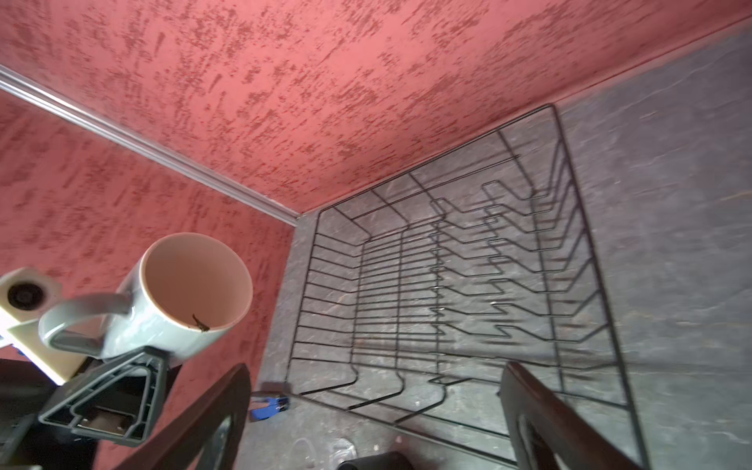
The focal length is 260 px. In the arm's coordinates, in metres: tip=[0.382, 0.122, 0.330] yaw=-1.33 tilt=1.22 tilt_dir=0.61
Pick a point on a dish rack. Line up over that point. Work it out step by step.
Dish rack: at (455, 278)
Going straight down, the gripper lands at: (574, 405)
Gap right in the picture ≈ -0.102 m
Gap up in the picture ≈ 0.167 m
Picture right, in the arm's axes = (cos(yaw), sin(yaw)) = (cos(-1.33), sin(-1.33)) = (0.238, -0.971)
Picture up, in the arm's axes = (-sin(yaw), cos(yaw)) = (0.971, 0.238)
Move = gap right × picture right + gap up × picture up = -0.102 × (0.238, -0.971) + 0.167 × (0.971, 0.238) = (0.138, 0.139) m
Goal = tip + move = (0.382, 0.122) + (0.138, 0.139) = (0.520, 0.261) m
Length of the move = √(0.138² + 0.139²) = 0.196 m
Lined up already (within 0.02 m)? 0.196 ≥ 0.02, so no
